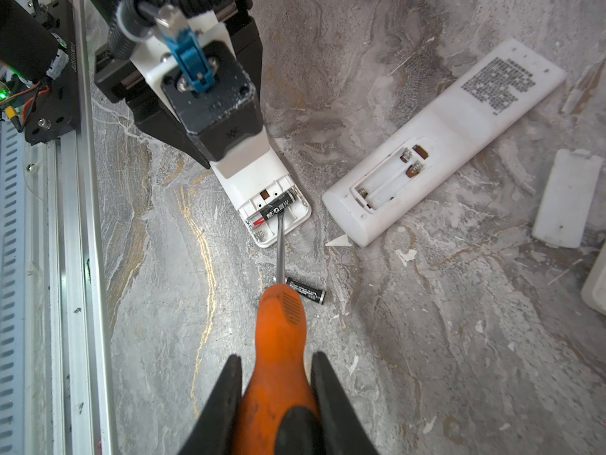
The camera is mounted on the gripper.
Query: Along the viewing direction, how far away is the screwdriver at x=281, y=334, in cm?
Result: 9.7 centimetres from the camera.
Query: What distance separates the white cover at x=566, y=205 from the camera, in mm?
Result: 190 millimetres, roughly.
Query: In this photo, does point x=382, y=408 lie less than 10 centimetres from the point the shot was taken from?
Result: no
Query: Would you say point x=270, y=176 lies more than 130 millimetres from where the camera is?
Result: yes
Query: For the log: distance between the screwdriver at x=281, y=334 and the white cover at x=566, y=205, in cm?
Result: roughly 20.9 centimetres
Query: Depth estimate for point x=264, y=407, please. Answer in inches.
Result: Estimated at 2.6 inches.
